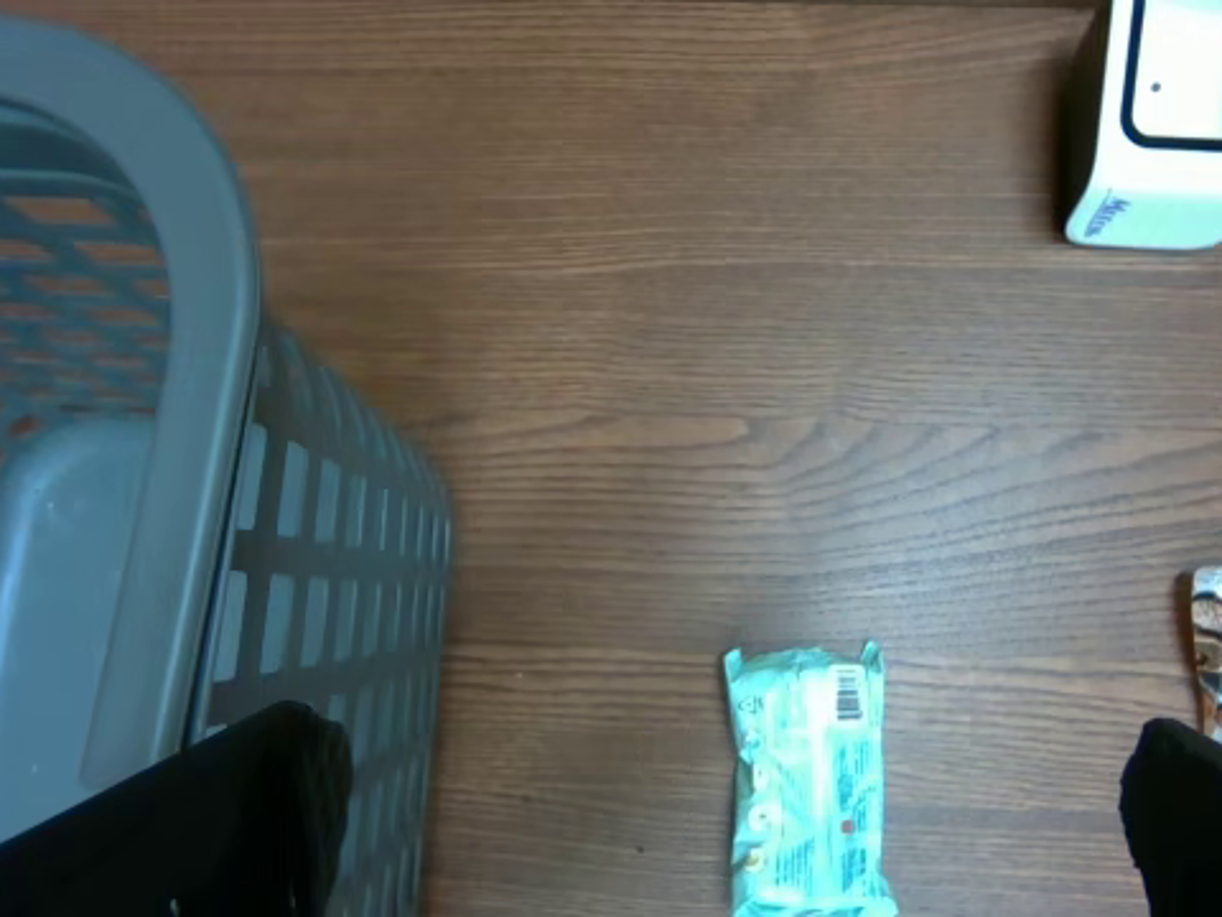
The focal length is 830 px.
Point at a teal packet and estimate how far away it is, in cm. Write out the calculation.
Position in the image: (803, 691)
Edge pixels: (737, 787), (882, 779)
Apparent span = √((882 - 737)² + (787 - 779)²) = 145 px
Actual span ≈ 6.8 cm
Depth = focal length × actual span / apparent span = 830 × 6.8 / 145 = 38.9 cm
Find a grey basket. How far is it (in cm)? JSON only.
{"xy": [184, 526], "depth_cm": 15.2}
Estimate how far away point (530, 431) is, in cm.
44.1
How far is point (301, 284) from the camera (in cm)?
45.8
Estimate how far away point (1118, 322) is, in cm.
44.7
